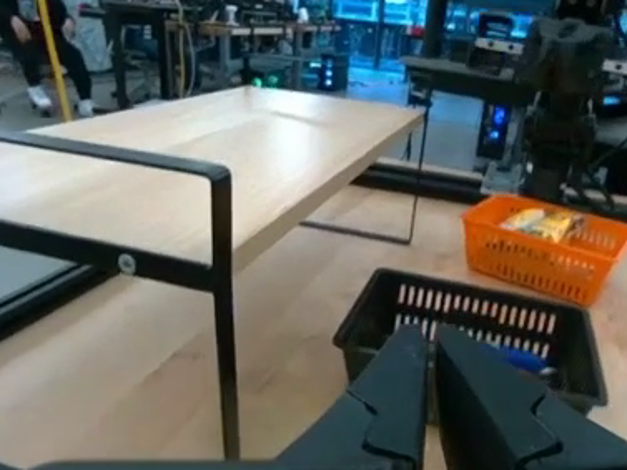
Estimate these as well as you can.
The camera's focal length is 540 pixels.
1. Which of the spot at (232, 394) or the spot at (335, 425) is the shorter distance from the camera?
the spot at (335, 425)
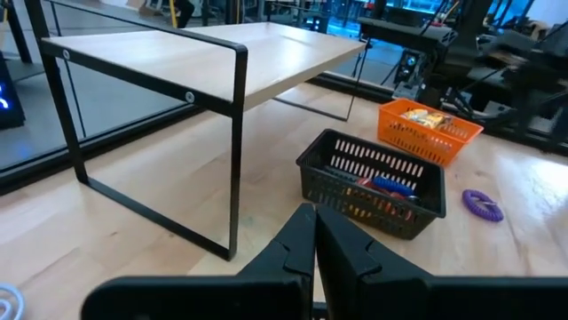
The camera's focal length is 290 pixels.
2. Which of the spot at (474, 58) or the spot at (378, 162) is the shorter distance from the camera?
the spot at (378, 162)
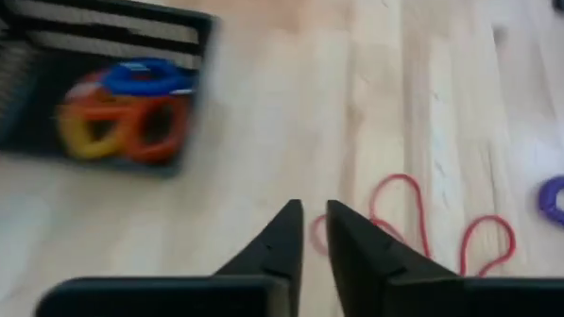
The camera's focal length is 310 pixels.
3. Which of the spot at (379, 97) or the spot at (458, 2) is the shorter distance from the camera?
the spot at (379, 97)
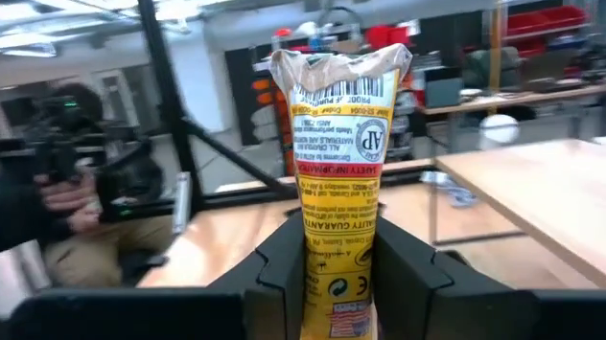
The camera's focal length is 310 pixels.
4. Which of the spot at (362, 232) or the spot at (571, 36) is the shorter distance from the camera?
the spot at (362, 232)
